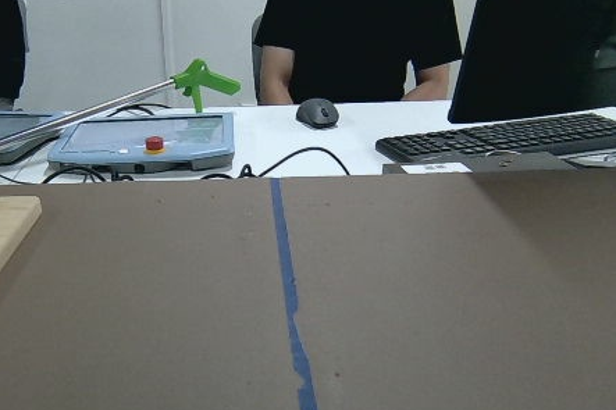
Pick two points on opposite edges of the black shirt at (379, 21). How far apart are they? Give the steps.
Actual size ≈ 49.4 cm
Edges: (261, 23), (455, 20)
Size in pixels = √((455 - 261)² + (23 - 20)²) = 194 px
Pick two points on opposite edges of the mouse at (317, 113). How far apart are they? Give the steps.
Actual size ≈ 7.8 cm
Edges: (296, 113), (337, 113)
Size in pixels = 337 - 296 = 41 px
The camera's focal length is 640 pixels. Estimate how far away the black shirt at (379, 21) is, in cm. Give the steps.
Distance = focal length · actual size / size in pixels = 640 · 49.4 / 194 = 163.0 cm
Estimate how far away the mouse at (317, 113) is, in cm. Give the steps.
Distance = focal length · actual size / size in pixels = 640 · 7.8 / 41 = 121.8 cm
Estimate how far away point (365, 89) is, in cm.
168.4
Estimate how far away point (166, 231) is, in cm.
58.7
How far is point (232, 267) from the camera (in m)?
0.523
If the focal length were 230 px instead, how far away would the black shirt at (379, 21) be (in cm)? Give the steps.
Distance = focal length · actual size / size in pixels = 230 · 49.4 / 194 = 58.6 cm
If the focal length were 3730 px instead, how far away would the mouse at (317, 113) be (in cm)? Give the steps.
Distance = focal length · actual size / size in pixels = 3730 · 7.8 / 41 = 709.6 cm
